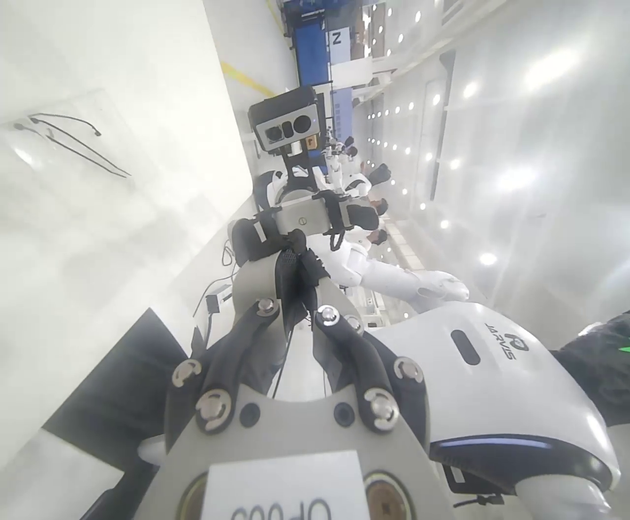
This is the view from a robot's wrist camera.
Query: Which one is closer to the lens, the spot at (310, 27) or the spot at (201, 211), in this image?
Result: The spot at (201, 211).
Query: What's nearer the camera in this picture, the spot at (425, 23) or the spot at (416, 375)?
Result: The spot at (416, 375).
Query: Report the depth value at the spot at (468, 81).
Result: 4.28 m.
